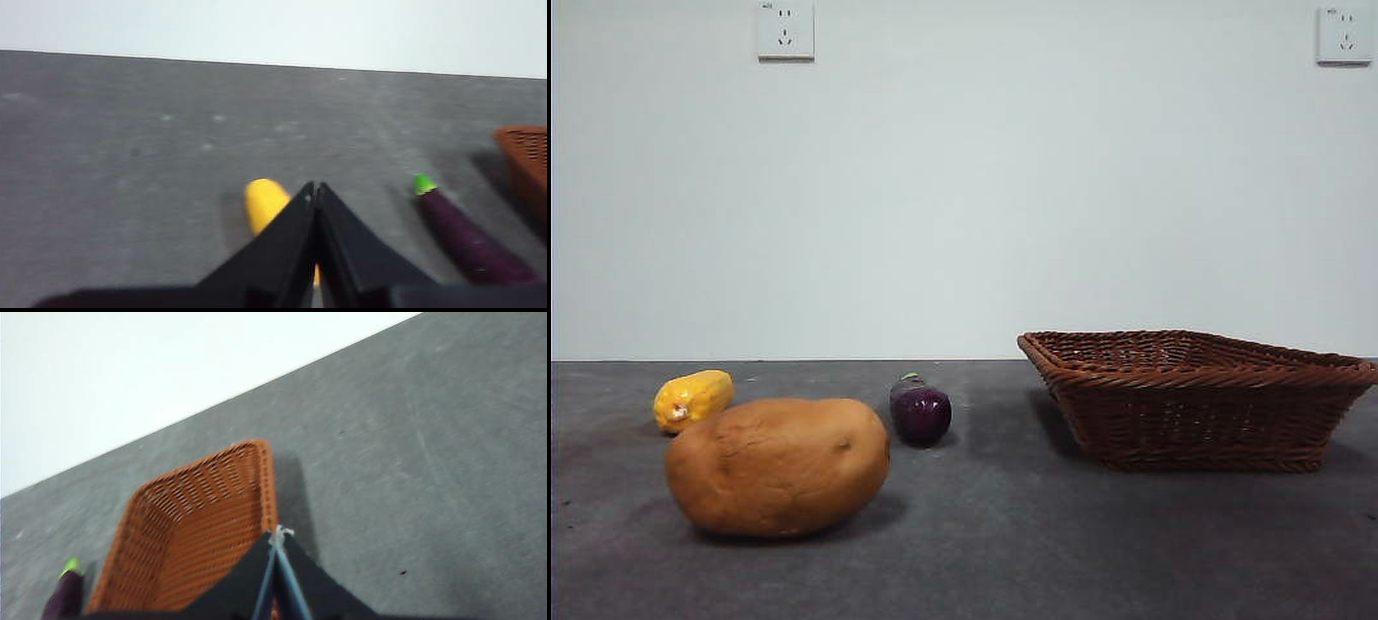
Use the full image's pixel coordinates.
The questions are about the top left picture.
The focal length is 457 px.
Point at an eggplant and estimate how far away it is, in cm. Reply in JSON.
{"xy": [468, 235], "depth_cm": 42.1}
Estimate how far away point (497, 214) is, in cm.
50.6
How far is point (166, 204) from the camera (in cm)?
43.1
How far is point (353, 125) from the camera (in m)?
0.631
